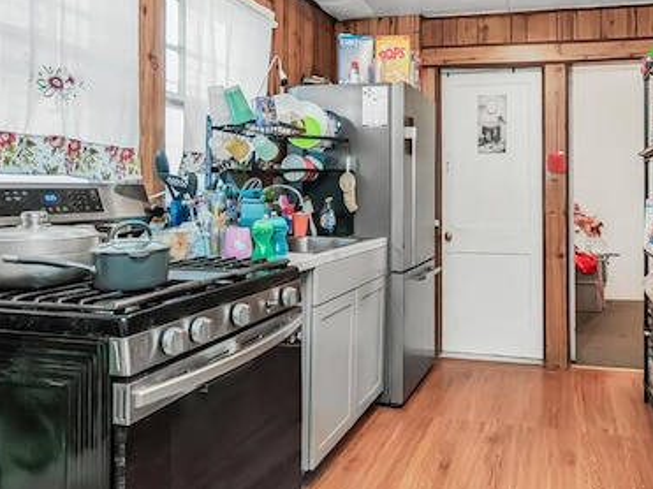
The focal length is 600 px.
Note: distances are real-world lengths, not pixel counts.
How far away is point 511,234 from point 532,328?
2.18 feet

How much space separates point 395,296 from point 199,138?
1.30 metres

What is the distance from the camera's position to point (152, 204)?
2.38m

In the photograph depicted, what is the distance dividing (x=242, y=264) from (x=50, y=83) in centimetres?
84

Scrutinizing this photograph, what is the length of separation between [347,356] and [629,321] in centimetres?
354

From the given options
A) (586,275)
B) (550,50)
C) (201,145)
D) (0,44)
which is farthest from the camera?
(586,275)

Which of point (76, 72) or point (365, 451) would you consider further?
point (365, 451)

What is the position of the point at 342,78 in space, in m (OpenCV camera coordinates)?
(0.10, -1.01, 3.62)

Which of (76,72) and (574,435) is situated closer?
(76,72)

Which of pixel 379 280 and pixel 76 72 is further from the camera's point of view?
pixel 379 280

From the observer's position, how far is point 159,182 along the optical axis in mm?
2528

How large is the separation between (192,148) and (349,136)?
0.91m

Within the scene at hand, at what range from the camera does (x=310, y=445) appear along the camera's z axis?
239 centimetres

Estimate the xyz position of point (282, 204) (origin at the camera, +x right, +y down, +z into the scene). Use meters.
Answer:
(-0.20, -0.19, 2.95)

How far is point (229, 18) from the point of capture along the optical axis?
289cm

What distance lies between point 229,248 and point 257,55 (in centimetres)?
128

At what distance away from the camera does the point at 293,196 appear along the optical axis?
3.16 meters

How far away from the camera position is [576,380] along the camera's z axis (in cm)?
366

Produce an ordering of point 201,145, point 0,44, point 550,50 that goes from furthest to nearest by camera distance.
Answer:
point 550,50 > point 201,145 > point 0,44

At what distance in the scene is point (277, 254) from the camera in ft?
7.82

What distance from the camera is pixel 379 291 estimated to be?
3129 mm

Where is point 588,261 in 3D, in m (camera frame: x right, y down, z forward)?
(2.29, 0.15, 5.03)

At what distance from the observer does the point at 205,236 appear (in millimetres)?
2309
